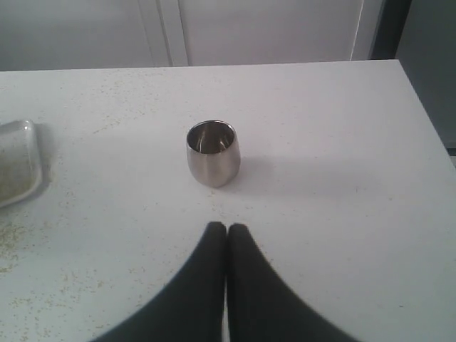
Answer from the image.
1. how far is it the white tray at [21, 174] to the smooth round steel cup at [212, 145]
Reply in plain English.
Approximately 12.0 in.
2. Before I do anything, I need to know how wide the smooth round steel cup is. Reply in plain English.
The smooth round steel cup: about 2.8 in.
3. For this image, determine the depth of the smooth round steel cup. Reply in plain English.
I'd estimate 19.8 in.
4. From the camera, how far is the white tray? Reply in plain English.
Roughly 21.6 in from the viewpoint.
